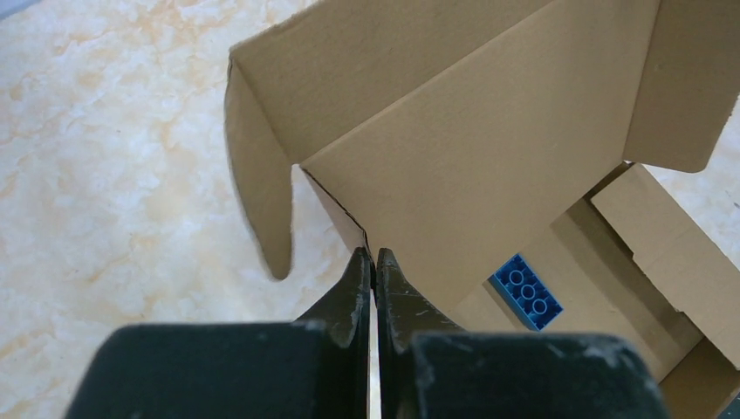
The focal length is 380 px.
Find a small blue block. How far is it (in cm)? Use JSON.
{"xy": [523, 290], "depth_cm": 33.4}
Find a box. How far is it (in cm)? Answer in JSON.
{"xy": [461, 113], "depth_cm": 19.1}
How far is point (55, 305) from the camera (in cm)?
34.5
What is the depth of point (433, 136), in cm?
19.0
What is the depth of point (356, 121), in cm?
16.2
